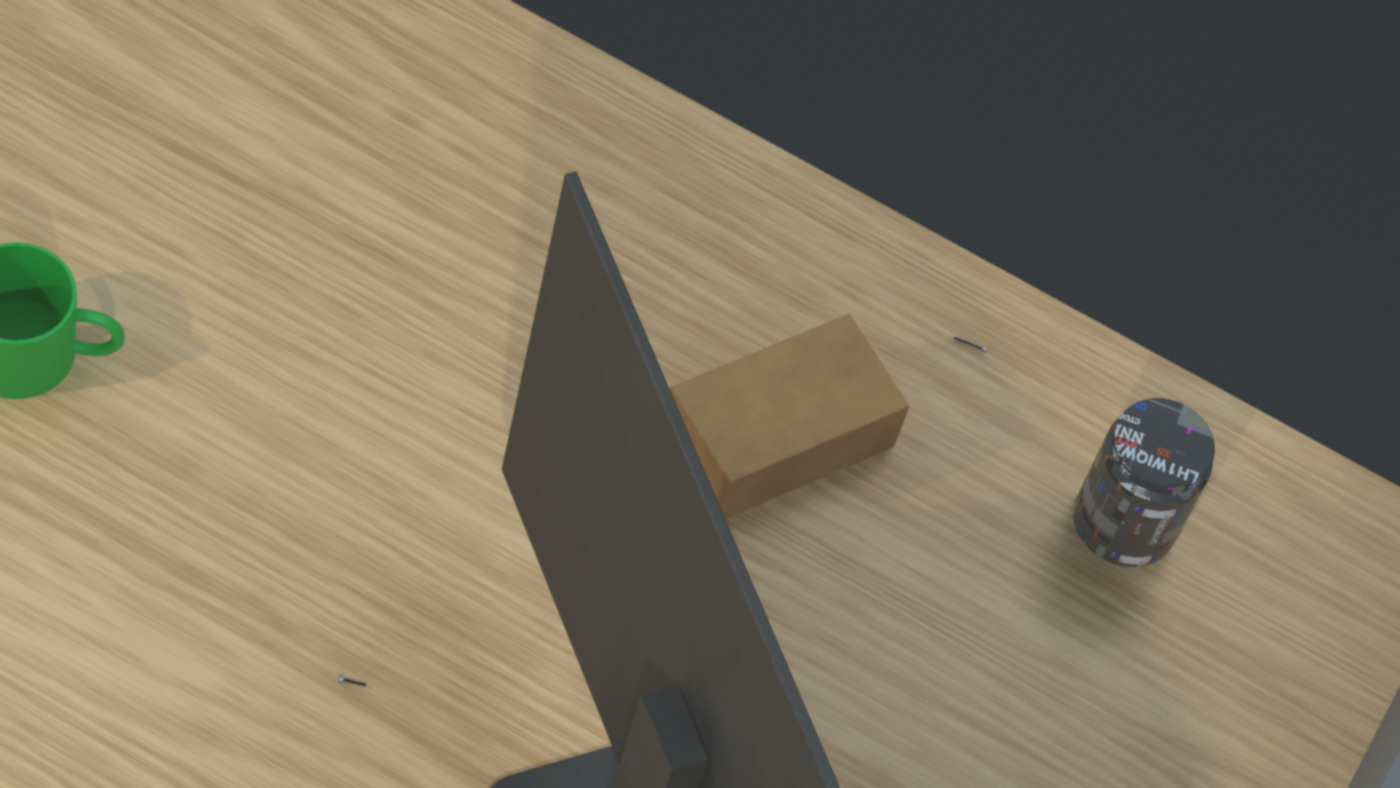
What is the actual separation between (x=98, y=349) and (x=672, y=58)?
4.488ft

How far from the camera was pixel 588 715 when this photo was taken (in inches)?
105.68

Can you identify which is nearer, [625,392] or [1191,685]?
[625,392]

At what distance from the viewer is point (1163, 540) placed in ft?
9.12

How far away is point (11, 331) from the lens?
9.085 feet

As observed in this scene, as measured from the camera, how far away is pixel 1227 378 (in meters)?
3.91

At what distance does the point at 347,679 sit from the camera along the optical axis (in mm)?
2666

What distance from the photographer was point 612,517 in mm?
2445

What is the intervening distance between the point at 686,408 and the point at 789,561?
0.450 feet

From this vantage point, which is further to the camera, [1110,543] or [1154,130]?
[1154,130]

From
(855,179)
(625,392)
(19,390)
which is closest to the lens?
(625,392)

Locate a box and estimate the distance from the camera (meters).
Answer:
(790, 414), 2.766 meters

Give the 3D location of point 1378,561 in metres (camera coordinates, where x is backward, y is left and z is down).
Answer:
(-2.851, -0.514, 0.127)

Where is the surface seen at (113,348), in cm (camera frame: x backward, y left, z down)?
(-274.0, 42.7, -3.3)

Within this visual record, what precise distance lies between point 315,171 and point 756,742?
0.80m

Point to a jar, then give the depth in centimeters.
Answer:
(1144, 482), 271.4 centimeters

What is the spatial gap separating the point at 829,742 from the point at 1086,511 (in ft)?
0.88

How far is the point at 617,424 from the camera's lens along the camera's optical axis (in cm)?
238.4

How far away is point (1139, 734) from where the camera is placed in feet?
9.00
